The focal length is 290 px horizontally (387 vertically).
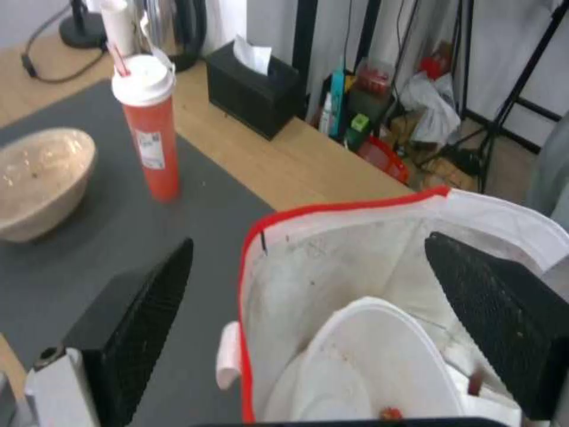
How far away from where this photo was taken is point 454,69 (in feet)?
7.163

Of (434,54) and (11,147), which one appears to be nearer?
(11,147)

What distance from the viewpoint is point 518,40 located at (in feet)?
7.023

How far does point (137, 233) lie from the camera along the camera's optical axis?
51.6 cm

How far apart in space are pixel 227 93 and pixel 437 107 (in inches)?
58.80

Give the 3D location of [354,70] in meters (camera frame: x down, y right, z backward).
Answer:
(-0.481, 0.305, -1.256)

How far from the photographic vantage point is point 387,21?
1364mm

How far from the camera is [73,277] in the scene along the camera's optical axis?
456 mm

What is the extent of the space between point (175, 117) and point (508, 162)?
2.532 m

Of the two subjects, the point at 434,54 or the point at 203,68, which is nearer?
the point at 203,68

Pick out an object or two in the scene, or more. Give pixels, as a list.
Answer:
- white bowl [367, 362]

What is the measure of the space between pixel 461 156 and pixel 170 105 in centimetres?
202.2

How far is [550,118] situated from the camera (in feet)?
7.280

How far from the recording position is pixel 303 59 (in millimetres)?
836

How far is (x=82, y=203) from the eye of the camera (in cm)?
54.0

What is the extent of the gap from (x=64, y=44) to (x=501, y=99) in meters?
2.913

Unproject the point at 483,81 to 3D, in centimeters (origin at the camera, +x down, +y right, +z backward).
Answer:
(-85.4, 166.5, -238.1)

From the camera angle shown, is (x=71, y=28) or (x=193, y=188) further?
(x=71, y=28)
